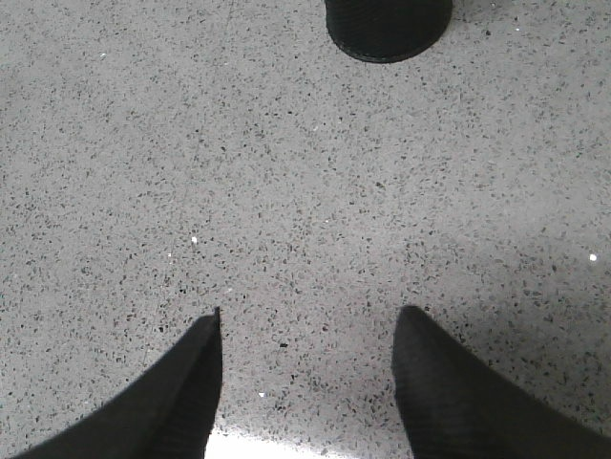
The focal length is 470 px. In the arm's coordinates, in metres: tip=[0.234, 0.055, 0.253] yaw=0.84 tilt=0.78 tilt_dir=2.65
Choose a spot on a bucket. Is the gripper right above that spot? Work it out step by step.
Bucket: at (389, 29)
Spot straight below the gripper: (372, 380)
Gap right in the image ≈ 0.028 m
Gap up in the image ≈ 0.196 m
Image right, in the arm's axes = (cos(yaw), sin(yaw)) = (cos(0.84), sin(0.84)) = (0.667, 0.745)
Image up, in the arm's axes = (-sin(yaw), cos(yaw)) = (-0.745, 0.667)
Move = gap right × image right + gap up × image up = 0.028 × (0.667, 0.745) + 0.196 × (-0.745, 0.667) = (-0.127, 0.152) m
New position = tip + move = (0.234, 0.055) + (-0.127, 0.152) = (0.107, 0.207) m
Length of the move = √((-0.127)² + 0.152²) = 0.198 m
Lined up (within 0.02 m)? 0.198 ≥ 0.02, so no
